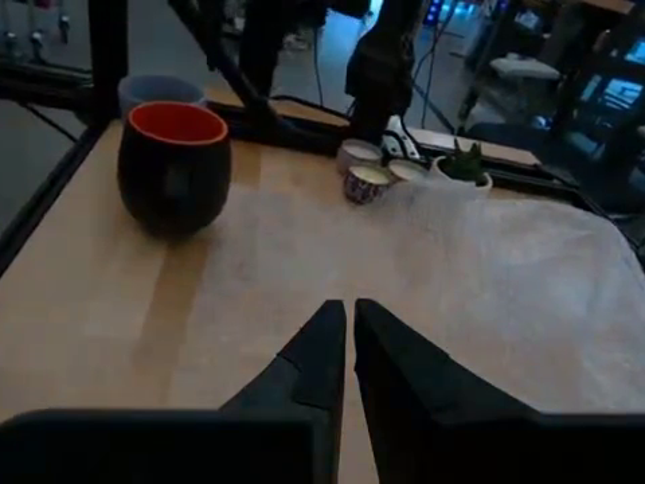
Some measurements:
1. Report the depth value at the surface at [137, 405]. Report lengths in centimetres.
It's roughly 29.0cm from the lens.
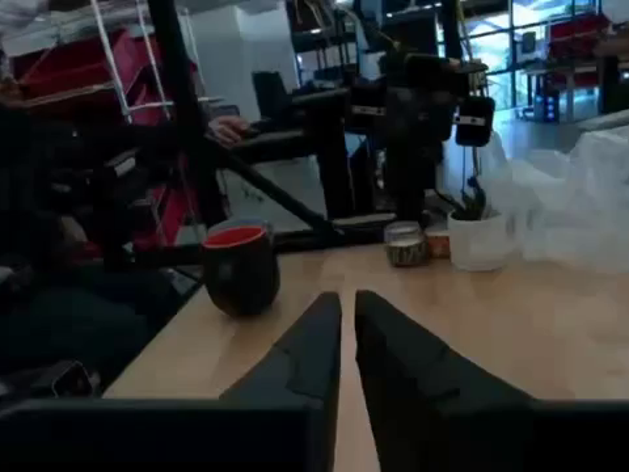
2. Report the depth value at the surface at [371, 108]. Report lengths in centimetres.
It's roughly 56.5cm from the lens.
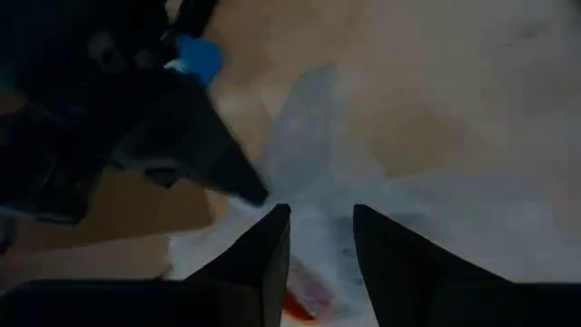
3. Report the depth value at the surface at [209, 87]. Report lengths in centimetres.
It's roughly 52.2cm from the lens.
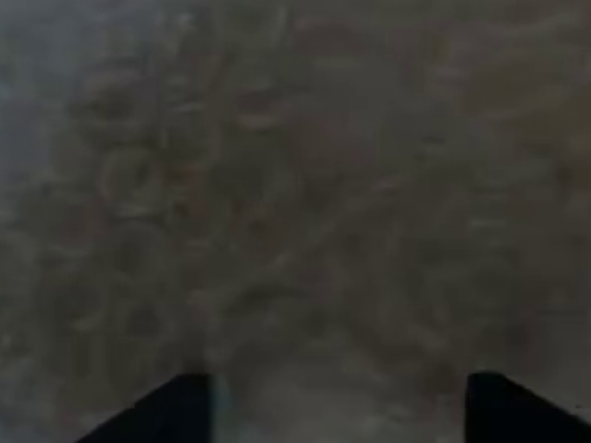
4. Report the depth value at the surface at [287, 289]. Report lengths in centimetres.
It's roughly 10.1cm from the lens.
